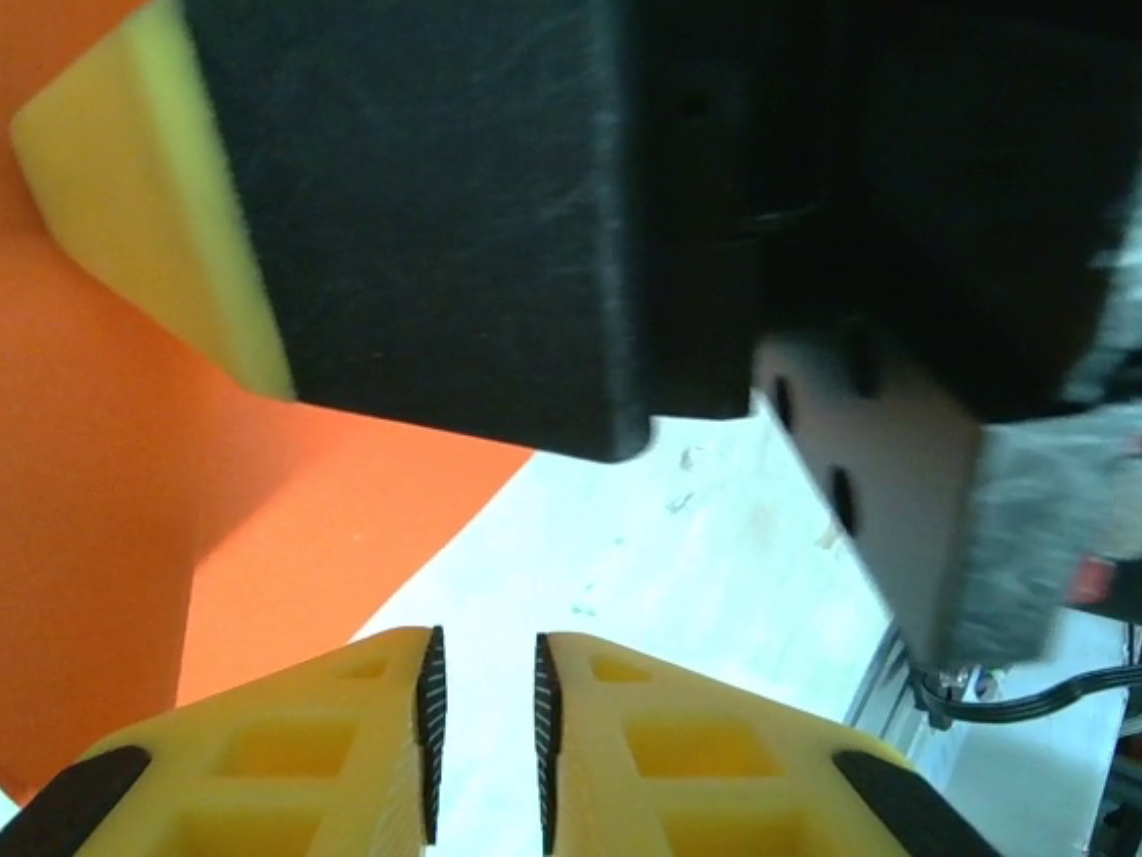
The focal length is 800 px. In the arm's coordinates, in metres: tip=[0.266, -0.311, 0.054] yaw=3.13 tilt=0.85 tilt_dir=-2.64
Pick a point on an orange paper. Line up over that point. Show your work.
Orange paper: pixel (13, 452)
Spot straight below the gripper: (309, 587)
Gap right in the image: about -0.040 m
Gap up in the image: about 0.026 m
Image right, in the arm's axes = (cos(yaw), sin(yaw)) = (cos(3.13), sin(3.13)) = (-1.000, 0.012)
Image up, in the arm's axes = (-sin(yaw), cos(yaw)) = (-0.012, -1.000)
Move = gap right * image right + gap up * image up = -0.040 * (-1.000, 0.012) + 0.026 * (-0.012, -1.000) = (0.040, -0.026) m
Goal = tip + move = (0.266, -0.311) + (0.040, -0.026) = (0.306, -0.337) m
Distance to move = sqrt(0.040^2 + (-0.026)^2) = 0.048 m
Lined up before moving (within 0.02 m)? 0.048 >= 0.02, so no
